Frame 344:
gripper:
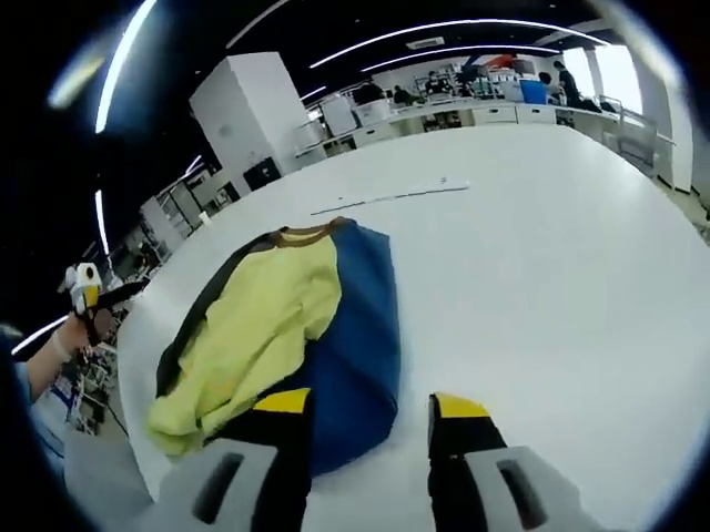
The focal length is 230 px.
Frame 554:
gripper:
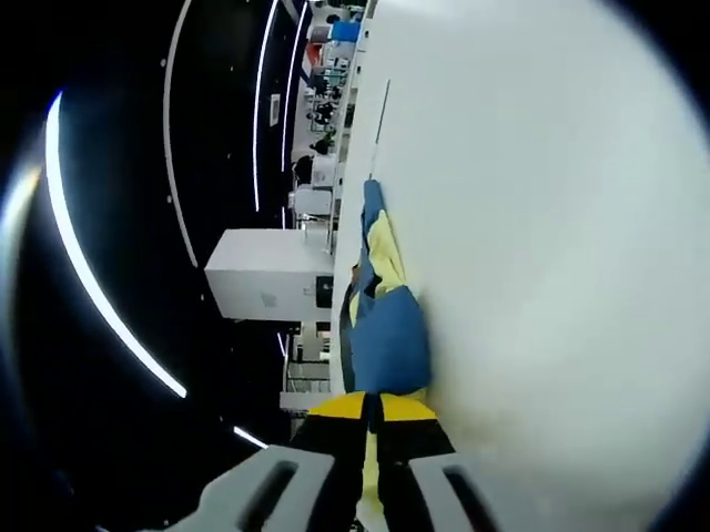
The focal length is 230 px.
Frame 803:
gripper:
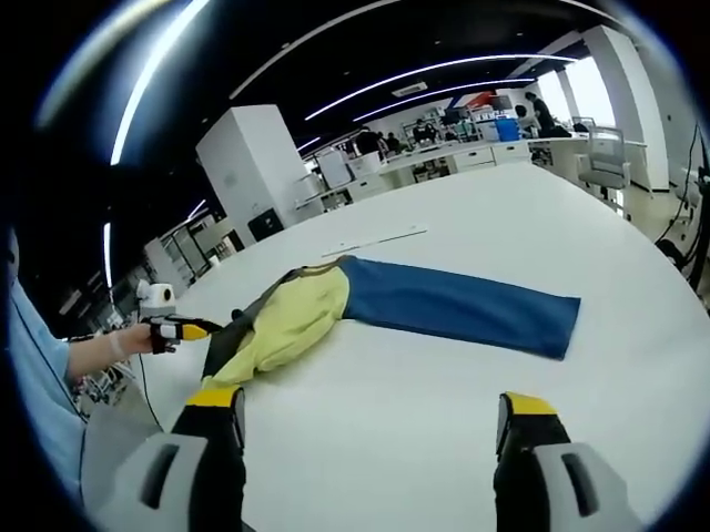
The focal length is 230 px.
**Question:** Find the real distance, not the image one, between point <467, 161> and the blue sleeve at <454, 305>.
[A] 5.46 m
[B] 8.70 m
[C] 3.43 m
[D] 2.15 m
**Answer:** D

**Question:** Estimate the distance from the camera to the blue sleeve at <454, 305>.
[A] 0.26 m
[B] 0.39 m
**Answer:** A

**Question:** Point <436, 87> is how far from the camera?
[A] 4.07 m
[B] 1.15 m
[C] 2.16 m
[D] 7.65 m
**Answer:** A

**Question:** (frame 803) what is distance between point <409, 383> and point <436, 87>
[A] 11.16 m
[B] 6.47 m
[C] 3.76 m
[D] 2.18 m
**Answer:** B

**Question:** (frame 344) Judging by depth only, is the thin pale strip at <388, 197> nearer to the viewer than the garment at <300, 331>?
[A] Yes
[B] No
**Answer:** B

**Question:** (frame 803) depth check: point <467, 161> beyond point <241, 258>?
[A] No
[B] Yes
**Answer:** B

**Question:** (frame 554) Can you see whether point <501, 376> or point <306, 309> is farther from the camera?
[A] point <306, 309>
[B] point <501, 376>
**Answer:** A

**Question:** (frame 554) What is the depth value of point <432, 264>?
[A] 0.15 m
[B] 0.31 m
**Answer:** A

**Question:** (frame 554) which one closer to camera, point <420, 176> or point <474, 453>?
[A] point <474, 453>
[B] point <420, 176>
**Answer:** A

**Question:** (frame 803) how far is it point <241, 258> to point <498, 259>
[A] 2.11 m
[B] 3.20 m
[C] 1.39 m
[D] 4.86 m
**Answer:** C

